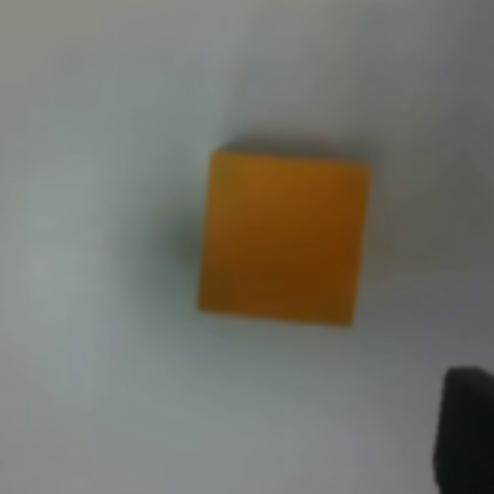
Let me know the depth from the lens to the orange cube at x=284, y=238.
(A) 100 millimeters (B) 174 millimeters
(B) 174 millimeters
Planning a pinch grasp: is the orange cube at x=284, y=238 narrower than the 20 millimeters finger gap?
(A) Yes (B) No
(B) No
